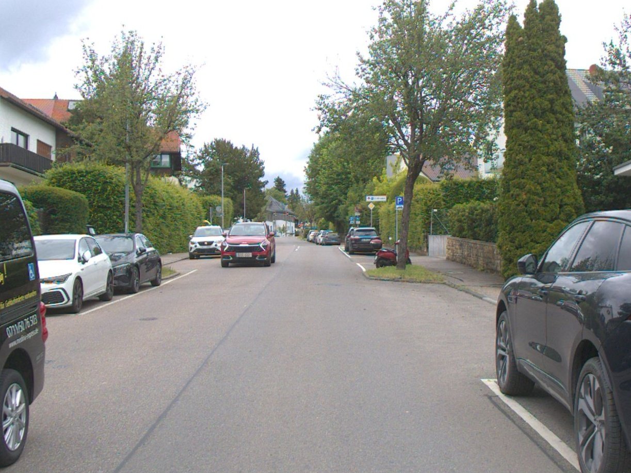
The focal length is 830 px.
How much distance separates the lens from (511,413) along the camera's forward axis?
272 inches

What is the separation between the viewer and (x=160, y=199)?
43.9m

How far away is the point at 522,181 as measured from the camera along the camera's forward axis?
22660 millimetres

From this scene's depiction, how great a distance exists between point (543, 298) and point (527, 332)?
1.52 feet

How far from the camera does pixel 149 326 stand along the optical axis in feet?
43.5

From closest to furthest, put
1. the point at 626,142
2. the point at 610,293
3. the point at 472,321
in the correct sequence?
the point at 610,293 < the point at 472,321 < the point at 626,142

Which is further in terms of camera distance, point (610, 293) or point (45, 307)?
point (45, 307)

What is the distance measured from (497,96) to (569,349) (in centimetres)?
1983

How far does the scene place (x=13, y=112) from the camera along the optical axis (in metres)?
44.9

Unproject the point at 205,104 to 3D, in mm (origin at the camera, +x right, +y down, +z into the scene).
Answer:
(-3620, -4134, 27472)

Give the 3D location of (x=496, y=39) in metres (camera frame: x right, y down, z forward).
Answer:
(5.66, -5.88, 25.93)

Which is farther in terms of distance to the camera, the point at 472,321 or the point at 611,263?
the point at 472,321

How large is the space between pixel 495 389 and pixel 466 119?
18.3 meters

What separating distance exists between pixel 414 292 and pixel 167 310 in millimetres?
7098

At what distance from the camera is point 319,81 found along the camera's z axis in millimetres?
27856

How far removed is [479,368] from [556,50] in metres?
15.6

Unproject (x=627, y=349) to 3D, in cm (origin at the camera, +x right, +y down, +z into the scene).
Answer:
(173, 60, 461)

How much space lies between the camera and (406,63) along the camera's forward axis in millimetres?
24821

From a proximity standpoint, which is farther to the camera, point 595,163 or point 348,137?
point 348,137

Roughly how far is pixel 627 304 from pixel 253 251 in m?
27.0

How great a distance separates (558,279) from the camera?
631 centimetres

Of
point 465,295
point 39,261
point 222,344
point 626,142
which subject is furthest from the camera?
point 626,142

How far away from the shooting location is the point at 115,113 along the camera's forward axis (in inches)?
990
